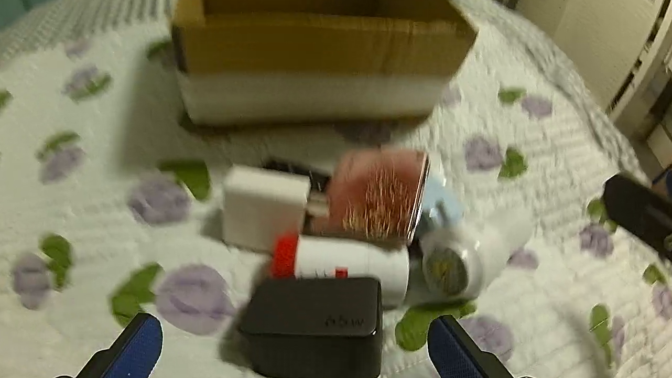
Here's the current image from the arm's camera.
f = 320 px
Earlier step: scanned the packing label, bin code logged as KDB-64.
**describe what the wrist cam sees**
A cluster of small items sits on a white cloth with purple flowers and green leaves, including a black box, a white tube with a red cap, a white block and a pink patterned item. An open cardboard box is behind them. The image is a bit blurry.

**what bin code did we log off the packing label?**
KDB-64

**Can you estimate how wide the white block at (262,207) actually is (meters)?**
~0.051 metres.

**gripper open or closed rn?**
It's open, with the two fingers spread apart.

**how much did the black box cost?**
Can't tell from the photo.

